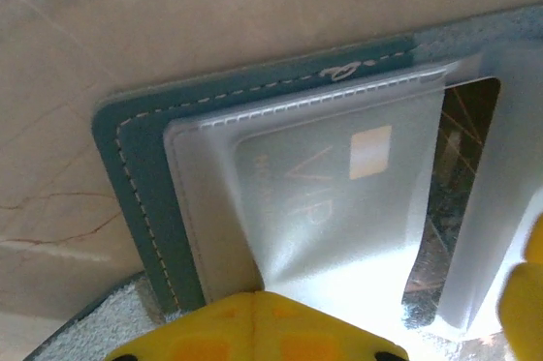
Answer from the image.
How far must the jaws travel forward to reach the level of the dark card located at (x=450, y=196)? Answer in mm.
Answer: 8 mm.
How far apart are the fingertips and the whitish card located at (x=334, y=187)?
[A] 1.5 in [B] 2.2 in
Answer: [A]
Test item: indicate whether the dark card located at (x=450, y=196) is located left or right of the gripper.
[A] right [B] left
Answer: [A]
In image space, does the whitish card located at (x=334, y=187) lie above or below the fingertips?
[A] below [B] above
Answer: [B]
